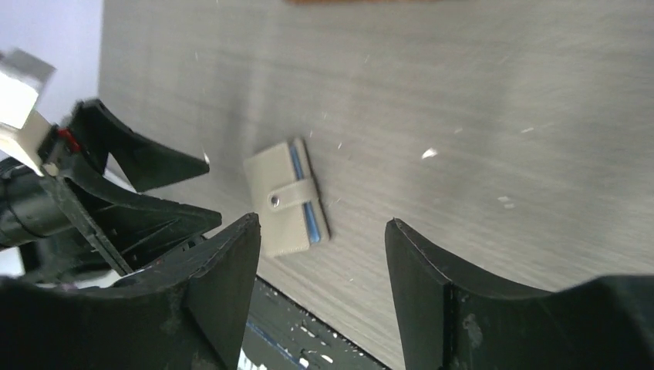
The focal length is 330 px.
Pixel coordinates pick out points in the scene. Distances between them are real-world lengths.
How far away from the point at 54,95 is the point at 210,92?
38.2cm

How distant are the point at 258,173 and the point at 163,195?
217 mm

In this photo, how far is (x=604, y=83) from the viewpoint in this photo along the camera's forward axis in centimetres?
19.8

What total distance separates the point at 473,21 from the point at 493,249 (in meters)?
0.16

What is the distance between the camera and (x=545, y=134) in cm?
21.7

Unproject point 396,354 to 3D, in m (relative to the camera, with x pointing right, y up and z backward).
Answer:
(0.059, -0.149, -0.293)

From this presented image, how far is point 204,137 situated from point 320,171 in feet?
0.60

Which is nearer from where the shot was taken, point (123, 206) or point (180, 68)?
point (123, 206)

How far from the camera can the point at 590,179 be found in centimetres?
20.6

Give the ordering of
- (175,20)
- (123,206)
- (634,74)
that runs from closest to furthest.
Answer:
1. (634,74)
2. (123,206)
3. (175,20)

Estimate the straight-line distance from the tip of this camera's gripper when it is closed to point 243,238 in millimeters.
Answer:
41

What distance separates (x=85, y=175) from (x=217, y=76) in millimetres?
211

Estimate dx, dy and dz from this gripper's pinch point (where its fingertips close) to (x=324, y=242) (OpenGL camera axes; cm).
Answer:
(-0.1, -3.8, -17.7)

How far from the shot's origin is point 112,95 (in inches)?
21.40

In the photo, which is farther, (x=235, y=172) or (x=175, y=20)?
(x=175, y=20)

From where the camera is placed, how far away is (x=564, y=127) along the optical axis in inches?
8.30

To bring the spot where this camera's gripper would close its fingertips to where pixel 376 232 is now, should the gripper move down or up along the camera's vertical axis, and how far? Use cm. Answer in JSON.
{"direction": "down", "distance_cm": 2.4}

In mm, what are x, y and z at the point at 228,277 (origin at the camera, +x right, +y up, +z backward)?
(-31, -28, -102)

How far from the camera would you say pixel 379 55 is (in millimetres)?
277

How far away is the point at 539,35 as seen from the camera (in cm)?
21.4

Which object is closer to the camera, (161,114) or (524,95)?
(524,95)

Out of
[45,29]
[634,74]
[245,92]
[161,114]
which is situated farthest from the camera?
[45,29]

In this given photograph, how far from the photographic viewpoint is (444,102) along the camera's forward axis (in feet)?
0.82

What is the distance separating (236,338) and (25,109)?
8.84 inches

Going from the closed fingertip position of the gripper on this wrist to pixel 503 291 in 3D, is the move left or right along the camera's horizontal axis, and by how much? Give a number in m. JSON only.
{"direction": "right", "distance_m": 0.038}

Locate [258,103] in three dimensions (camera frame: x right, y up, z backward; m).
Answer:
(-0.076, 0.089, -0.359)

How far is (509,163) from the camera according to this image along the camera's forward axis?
0.755 feet
